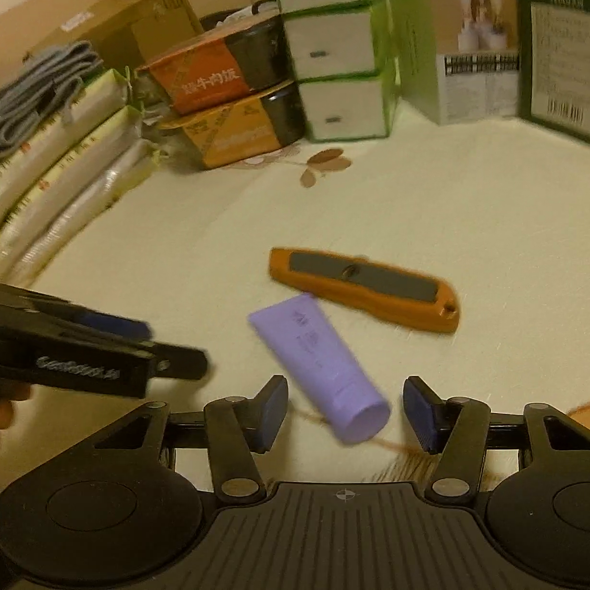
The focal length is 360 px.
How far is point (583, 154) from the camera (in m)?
0.320
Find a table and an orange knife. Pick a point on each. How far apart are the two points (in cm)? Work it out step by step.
Table: pixel (513, 263), depth ~ 23.1 cm
Orange knife: pixel (365, 289), depth ~ 21.3 cm
Offset across the image ~ 10.7 cm
Depth offset = 23.1 - 21.3 = 1.8 cm
Total distance = sqrt(offset across the image**2 + depth offset**2) = sqrt(10.7**2 + 1.8**2) = 10.9 cm
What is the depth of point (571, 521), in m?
0.042
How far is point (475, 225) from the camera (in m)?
0.264
